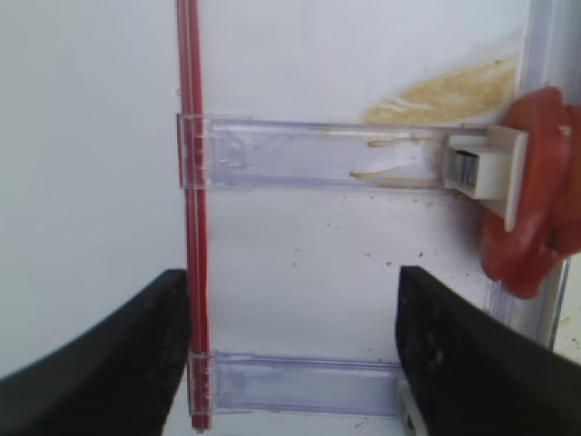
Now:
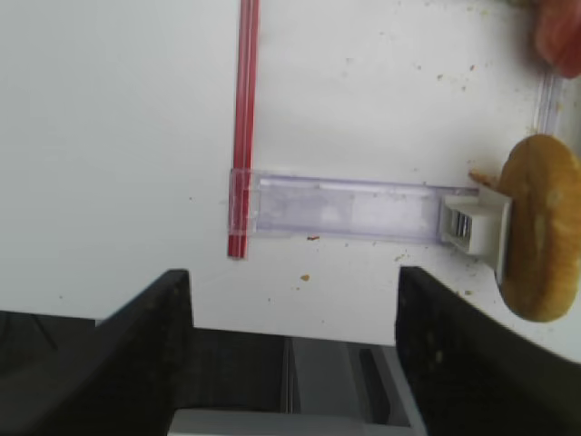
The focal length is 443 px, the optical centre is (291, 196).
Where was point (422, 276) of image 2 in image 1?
on the gripper
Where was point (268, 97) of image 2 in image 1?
[218, 288]
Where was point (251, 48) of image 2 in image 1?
[198, 245]
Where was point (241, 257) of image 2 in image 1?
[204, 428]
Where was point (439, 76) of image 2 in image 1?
[387, 266]
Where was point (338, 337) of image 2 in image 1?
out of view
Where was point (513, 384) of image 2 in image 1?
on the gripper
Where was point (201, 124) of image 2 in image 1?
hidden
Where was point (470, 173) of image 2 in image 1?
hidden
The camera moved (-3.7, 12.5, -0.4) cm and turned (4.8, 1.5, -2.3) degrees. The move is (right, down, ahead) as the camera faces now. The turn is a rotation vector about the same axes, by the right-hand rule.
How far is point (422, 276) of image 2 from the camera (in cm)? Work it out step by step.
Match in image 1: it moves with the camera, so can't triangulate
Estimated depth ≈ 10.9 cm
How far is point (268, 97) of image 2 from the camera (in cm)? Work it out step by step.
Match in image 1: (218, 288)
Lens distortion: small
Corrected for the turn = (218, 288) rotated by (-4.8, -1.5, 2.3) degrees = (200, 325)
Disparity in y = 325 - 97 = 228 px
Pixels from centre = 325 - 196 = 129 px
Depth = (focal length × move down - pixels from centre × move ahead) / disparity = (443 × 12.5 - 129 × (-0.4)) / 228 = (5537.5 - (-51.6)) / 228 = 5589.1 / 228 = 24.5 cm
